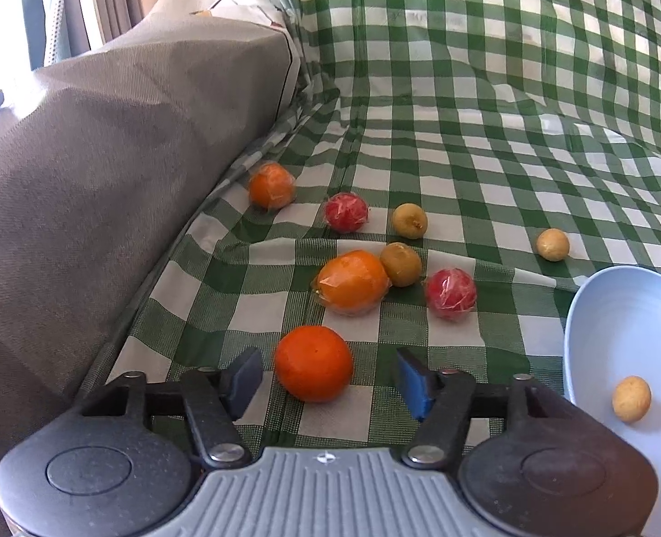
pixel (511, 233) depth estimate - 245 mm.
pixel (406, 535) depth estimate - 40 mm.
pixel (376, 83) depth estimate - 427 mm.
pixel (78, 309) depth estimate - 144 mm.
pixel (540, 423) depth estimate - 63 mm.
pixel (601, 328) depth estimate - 165 mm.
